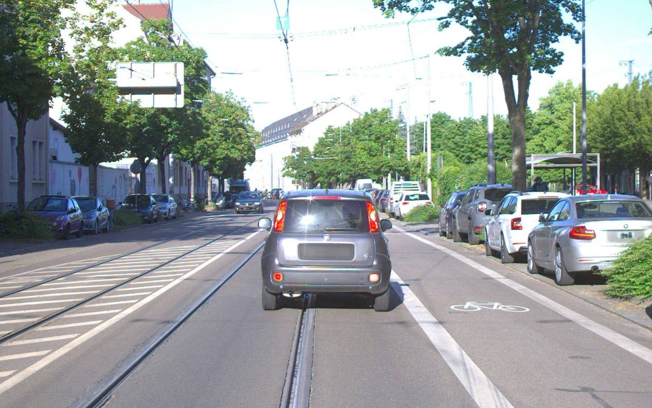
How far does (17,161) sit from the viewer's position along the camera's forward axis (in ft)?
160

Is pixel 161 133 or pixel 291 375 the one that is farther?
pixel 161 133

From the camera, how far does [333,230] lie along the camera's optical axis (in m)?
14.8

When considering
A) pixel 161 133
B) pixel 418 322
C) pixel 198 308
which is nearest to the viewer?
pixel 418 322

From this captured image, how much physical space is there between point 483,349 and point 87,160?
5425 centimetres

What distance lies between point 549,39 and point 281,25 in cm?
727

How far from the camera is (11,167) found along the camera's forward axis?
1900 inches

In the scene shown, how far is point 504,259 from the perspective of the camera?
27.0 m

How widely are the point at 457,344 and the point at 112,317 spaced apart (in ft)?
14.9

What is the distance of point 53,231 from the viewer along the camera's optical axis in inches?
1563

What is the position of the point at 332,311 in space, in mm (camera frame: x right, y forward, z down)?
(88, 15573, 1321)

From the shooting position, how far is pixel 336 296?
1550 cm

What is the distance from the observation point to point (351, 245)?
14743 millimetres

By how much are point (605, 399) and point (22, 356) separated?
5.28 meters

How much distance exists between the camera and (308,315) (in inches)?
594

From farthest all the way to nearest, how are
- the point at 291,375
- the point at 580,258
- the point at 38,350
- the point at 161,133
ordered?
the point at 161,133 > the point at 580,258 > the point at 38,350 > the point at 291,375

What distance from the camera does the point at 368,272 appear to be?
14.7 m

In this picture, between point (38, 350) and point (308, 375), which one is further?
point (38, 350)

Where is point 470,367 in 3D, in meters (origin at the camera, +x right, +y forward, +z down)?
(1.27, 10.98, 1.42)

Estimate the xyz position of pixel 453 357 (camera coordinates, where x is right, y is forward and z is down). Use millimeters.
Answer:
(1177, 11546, 1406)

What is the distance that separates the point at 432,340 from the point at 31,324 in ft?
15.3

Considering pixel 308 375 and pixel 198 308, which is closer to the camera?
pixel 308 375

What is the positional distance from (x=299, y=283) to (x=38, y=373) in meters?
4.82
